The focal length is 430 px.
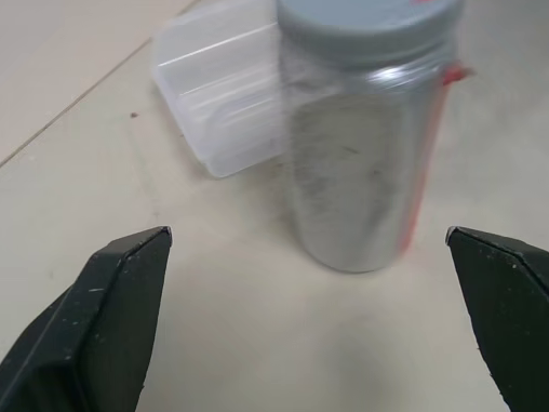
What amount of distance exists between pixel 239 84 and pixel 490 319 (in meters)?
0.194

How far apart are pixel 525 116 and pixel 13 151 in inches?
10.95

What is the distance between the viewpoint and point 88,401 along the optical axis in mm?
60

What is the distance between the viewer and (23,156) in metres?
0.242

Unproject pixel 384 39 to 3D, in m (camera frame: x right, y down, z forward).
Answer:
(0.025, -0.038, 0.098)

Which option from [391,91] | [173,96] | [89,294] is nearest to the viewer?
[89,294]

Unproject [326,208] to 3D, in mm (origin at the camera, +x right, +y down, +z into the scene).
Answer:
(18, 1, 145)

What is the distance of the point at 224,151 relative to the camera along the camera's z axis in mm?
205

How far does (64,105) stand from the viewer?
10.50 inches

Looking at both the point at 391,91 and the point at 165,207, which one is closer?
the point at 391,91

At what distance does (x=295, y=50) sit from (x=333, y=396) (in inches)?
4.17

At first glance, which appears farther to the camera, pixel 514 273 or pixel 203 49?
pixel 203 49

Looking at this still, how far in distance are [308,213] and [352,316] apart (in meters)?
0.041

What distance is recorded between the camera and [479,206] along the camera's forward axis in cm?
18.0

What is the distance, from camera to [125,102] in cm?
26.2

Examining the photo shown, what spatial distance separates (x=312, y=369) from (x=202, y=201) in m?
0.092

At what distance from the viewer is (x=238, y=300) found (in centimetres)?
16.3

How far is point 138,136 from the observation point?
238 mm

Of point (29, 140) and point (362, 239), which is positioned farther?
point (29, 140)

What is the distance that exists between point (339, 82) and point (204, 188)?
0.110 metres

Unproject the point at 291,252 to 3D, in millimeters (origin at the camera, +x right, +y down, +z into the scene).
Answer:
(7, 19, 176)

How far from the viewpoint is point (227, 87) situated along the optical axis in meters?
0.244

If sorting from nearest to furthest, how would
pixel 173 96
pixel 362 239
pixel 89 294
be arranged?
pixel 89 294 → pixel 362 239 → pixel 173 96
